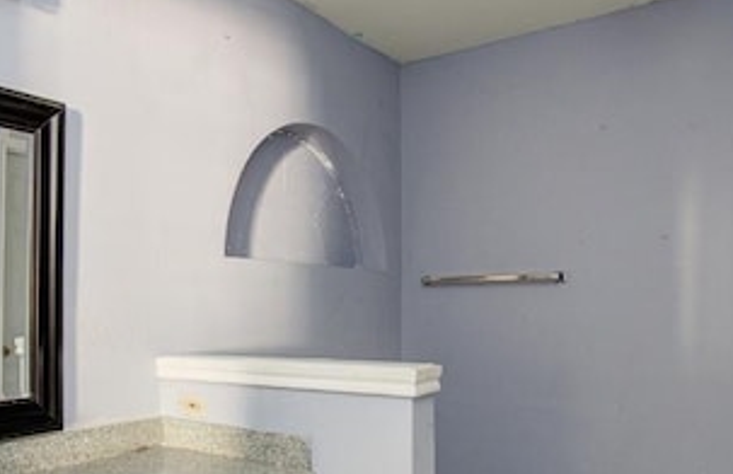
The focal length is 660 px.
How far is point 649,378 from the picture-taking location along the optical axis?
9.33ft

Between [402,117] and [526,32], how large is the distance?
67 cm

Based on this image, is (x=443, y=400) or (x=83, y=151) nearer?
(x=83, y=151)

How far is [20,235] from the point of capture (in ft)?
5.01

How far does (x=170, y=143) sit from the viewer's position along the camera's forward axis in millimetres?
2024

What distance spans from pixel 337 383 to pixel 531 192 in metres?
1.77

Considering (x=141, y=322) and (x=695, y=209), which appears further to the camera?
(x=695, y=209)

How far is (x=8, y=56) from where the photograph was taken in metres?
1.55

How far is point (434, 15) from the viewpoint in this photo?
2.95 meters

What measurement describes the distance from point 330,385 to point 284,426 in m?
0.19

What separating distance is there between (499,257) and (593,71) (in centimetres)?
86

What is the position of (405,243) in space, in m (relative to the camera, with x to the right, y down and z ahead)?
(0.16, 0.04, 3.39)

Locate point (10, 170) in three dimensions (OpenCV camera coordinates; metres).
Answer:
(-0.88, -0.17, 1.52)

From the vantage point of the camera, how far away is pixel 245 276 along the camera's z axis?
7.59 ft

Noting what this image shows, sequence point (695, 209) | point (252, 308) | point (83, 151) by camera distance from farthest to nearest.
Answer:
point (695, 209), point (252, 308), point (83, 151)

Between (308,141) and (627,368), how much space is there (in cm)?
161

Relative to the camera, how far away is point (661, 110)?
292cm

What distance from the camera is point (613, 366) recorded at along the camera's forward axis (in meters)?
2.91

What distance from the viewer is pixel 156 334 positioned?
6.30 ft

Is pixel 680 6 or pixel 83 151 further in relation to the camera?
pixel 680 6

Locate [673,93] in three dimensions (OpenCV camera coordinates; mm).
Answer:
(1159, -549, 2910)

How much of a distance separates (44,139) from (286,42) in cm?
125

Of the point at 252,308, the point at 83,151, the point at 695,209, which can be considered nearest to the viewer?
the point at 83,151
